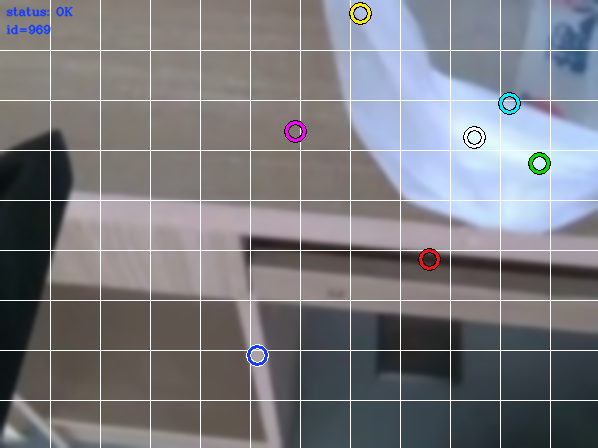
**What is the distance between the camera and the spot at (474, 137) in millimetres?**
345

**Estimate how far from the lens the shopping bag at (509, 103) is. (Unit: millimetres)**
334

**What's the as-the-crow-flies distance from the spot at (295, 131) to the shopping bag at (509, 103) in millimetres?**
146

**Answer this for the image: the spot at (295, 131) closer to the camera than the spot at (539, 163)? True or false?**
false

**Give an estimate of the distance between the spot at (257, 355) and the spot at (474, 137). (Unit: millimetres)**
398

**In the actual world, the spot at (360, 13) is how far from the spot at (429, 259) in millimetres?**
186

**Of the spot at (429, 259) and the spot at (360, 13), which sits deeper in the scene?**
spot at (429, 259)

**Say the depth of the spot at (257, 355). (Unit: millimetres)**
699

